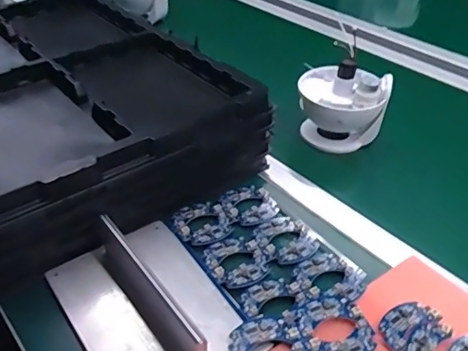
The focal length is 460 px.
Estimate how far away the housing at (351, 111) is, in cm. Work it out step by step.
Opposite edges: (297, 87), (392, 87)
Real span ≈ 13.3 cm
Span in pixels = 392 − 297 = 95 px
Depth = focal length × real span ÷ span in pixels = 460 × 13.3 ÷ 95 = 64.4 cm
